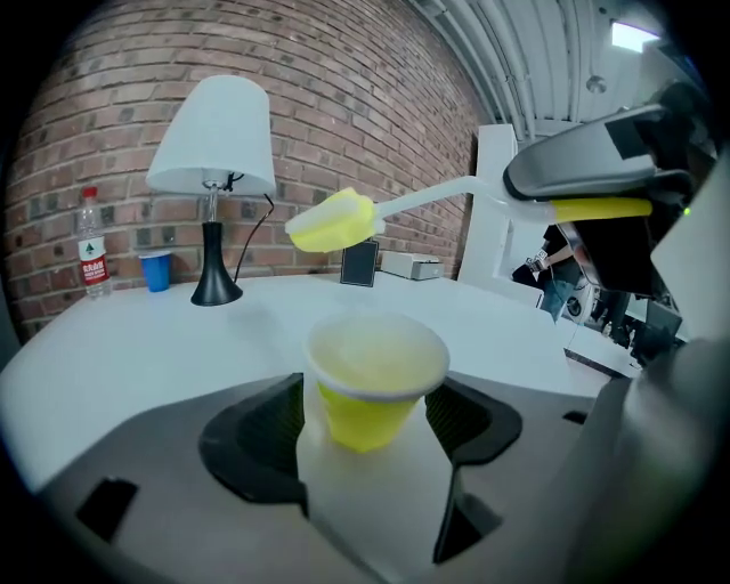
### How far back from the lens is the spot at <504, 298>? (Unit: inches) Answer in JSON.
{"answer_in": 21.8}

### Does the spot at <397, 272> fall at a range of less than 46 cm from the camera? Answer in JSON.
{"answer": false}

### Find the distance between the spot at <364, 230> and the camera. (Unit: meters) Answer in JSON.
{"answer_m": 0.124}

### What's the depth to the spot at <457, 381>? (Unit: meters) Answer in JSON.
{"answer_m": 0.065}

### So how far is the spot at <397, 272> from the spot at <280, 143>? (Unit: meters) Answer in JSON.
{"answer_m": 0.550}

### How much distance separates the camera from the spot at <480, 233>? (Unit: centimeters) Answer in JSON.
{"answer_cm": 106.6}

